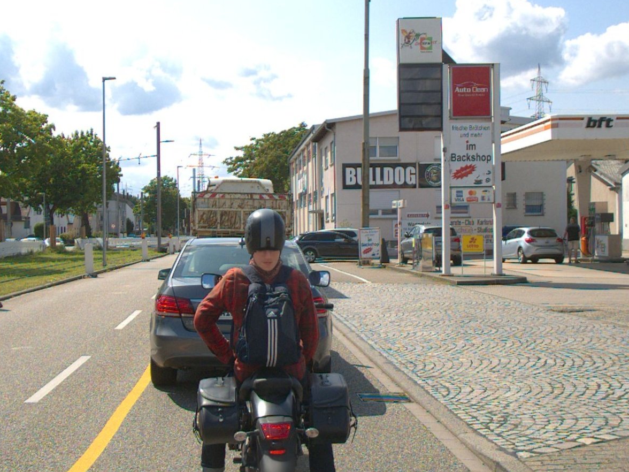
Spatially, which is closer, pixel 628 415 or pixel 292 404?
pixel 292 404

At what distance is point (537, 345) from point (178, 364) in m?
5.14

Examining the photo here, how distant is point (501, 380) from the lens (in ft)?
29.5

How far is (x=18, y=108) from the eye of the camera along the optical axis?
5726 centimetres

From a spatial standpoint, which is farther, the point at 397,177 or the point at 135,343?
the point at 397,177

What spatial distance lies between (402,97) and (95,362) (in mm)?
17334

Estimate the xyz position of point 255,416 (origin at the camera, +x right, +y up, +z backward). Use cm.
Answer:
(-31, -91, -458)

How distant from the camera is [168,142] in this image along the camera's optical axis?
69.2m

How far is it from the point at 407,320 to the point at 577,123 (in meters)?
16.8

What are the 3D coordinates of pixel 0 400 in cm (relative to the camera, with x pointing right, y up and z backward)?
(-292, -146, -789)

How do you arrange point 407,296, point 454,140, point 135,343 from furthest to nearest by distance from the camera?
point 454,140 → point 407,296 → point 135,343

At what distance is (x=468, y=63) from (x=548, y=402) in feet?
63.6

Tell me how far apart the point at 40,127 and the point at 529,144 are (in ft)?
123

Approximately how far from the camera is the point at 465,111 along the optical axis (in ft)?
85.2

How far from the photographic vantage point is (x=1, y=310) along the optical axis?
1764 cm

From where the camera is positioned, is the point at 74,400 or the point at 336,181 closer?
the point at 74,400

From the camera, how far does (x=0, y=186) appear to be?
177ft

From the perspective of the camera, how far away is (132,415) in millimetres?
7336

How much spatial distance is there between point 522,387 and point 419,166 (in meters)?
42.3

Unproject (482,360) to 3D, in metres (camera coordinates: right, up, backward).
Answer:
(1.93, -1.38, -10.13)

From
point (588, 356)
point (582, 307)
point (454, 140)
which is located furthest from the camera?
point (454, 140)

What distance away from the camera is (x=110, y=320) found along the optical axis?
587 inches

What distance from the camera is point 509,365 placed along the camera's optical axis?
9.78m
